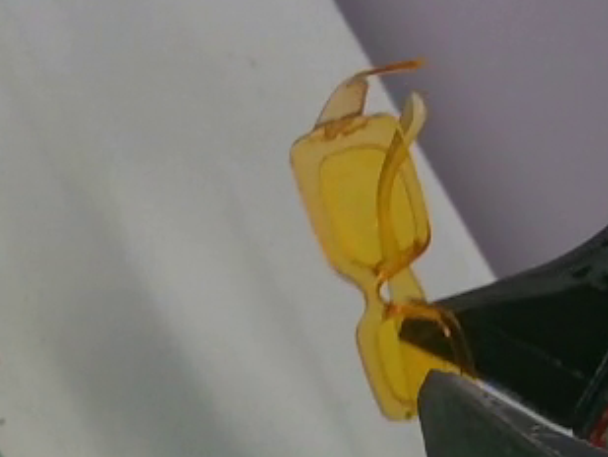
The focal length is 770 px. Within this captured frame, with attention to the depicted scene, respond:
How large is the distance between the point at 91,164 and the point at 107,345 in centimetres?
13.5

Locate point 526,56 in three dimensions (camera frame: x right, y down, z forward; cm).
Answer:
(21.5, -16.8, 80.2)

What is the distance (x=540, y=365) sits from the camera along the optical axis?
1.115ft

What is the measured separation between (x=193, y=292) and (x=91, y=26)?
227mm

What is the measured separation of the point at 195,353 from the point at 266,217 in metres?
0.15

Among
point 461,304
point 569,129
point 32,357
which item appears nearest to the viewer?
point 461,304

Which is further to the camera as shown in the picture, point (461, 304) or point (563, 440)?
point (461, 304)

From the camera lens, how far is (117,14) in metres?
0.62

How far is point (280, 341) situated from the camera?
561 mm

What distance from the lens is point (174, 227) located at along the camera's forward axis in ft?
1.80

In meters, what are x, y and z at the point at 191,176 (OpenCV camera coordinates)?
(-0.086, -0.039, 0.582)

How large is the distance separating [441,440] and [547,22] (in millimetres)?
719

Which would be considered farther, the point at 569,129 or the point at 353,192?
the point at 569,129

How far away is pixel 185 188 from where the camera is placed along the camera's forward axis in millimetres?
573

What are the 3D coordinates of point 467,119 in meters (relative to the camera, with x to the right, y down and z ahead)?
(0.169, -0.114, 0.847)

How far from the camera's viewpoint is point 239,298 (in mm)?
555

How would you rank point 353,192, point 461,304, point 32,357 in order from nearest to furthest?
point 353,192
point 461,304
point 32,357

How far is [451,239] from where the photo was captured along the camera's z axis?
771 millimetres

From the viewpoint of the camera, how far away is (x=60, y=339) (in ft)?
1.46

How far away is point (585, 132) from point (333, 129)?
53.3 centimetres

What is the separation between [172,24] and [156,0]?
25mm

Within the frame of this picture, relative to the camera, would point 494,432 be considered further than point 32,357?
No

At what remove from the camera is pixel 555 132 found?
79.6 centimetres
